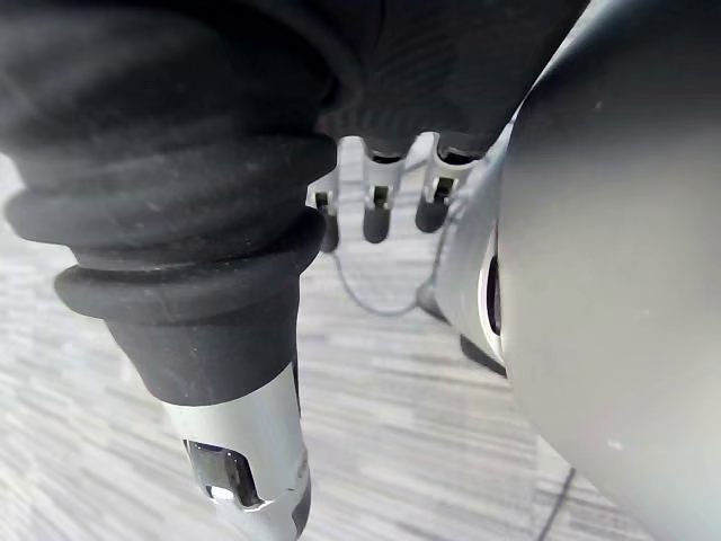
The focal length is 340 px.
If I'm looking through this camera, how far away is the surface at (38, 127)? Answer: about 1.5 in
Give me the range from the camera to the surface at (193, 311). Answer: about 1.9 in
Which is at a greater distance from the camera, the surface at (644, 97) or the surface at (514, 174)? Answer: the surface at (514, 174)
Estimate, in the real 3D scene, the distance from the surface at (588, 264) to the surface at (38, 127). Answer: about 3.5 in
